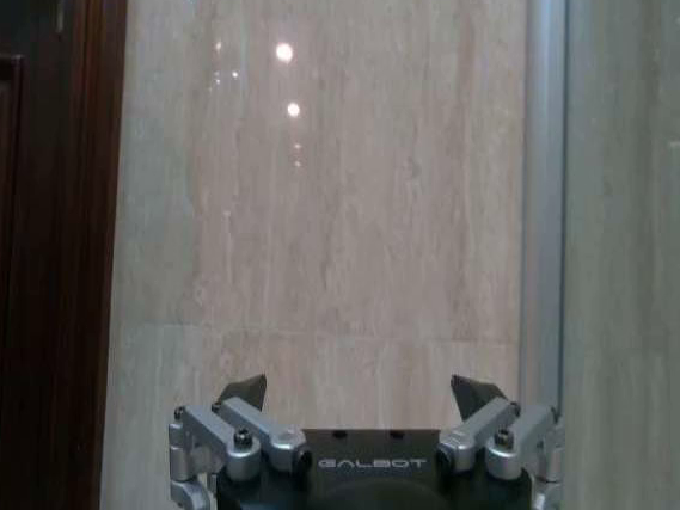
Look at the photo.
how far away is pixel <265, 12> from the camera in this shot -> About 48.0 cm.
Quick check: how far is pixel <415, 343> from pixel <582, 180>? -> About 24.3 cm.
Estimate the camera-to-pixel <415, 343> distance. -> About 47.5 cm.
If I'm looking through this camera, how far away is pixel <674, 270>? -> About 49.4 cm.
